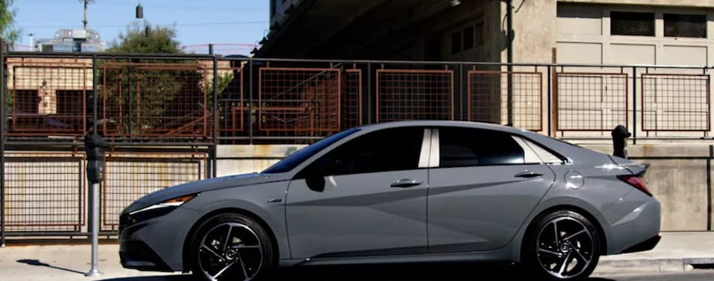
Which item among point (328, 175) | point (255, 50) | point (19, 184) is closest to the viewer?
point (328, 175)

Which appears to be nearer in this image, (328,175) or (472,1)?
(328,175)

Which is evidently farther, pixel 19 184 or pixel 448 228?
pixel 19 184

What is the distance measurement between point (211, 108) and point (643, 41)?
30.8ft

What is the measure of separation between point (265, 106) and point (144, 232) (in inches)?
207

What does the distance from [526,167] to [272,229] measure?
247 cm

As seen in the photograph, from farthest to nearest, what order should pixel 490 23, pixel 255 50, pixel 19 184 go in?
pixel 255 50 > pixel 490 23 > pixel 19 184

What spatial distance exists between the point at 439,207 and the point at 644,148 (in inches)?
247

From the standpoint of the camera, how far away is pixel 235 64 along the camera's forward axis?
13395mm

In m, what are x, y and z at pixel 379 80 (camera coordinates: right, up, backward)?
(0.33, 0.85, -13.71)

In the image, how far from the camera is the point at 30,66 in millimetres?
12726

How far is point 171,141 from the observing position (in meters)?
13.1

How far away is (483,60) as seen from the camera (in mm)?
18761

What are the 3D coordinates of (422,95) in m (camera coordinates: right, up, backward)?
(0.94, 0.65, -13.78)

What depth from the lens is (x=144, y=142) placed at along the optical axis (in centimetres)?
1305

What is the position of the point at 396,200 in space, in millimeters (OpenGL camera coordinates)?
(364, -551, -8764)

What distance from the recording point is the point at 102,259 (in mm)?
11357

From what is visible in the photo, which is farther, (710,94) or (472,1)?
(472,1)

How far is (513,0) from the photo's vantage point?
1761 cm

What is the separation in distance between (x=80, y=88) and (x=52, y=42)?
5263 centimetres

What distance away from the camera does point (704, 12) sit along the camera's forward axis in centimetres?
1893

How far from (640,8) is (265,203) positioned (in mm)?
12292

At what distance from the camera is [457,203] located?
885cm
